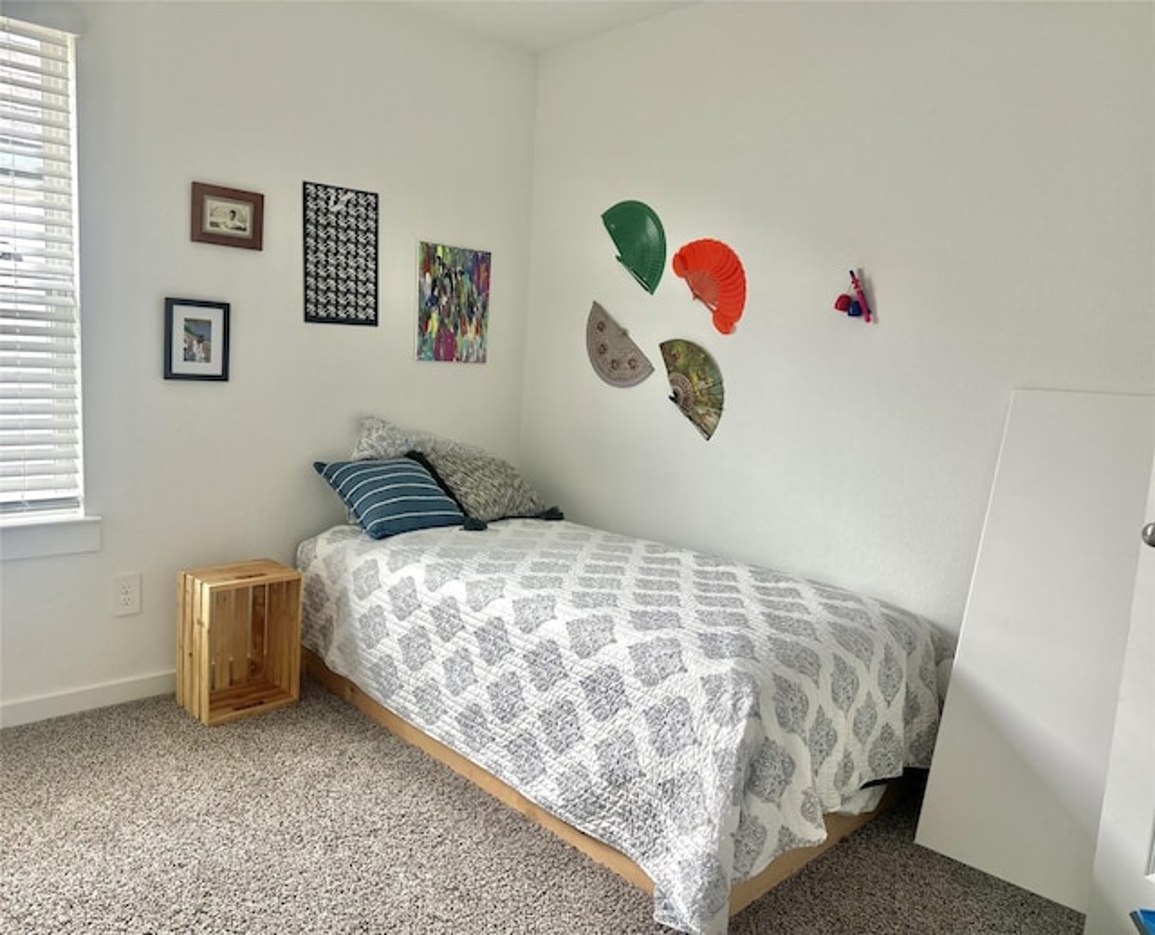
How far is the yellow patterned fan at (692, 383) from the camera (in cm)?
307.0
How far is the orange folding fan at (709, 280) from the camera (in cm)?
299.5
